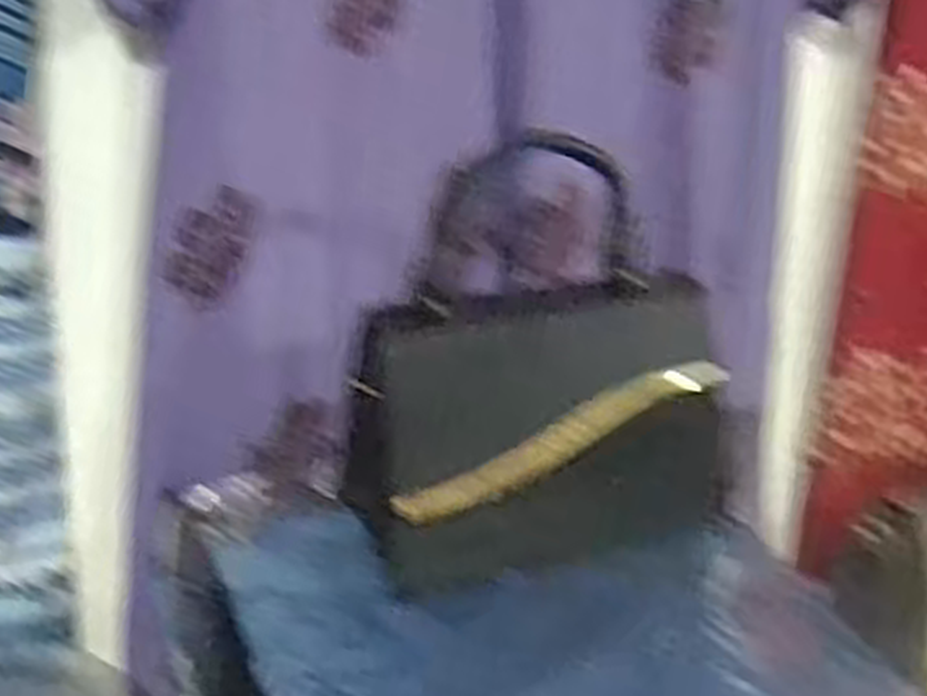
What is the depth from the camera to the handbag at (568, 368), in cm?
63.3
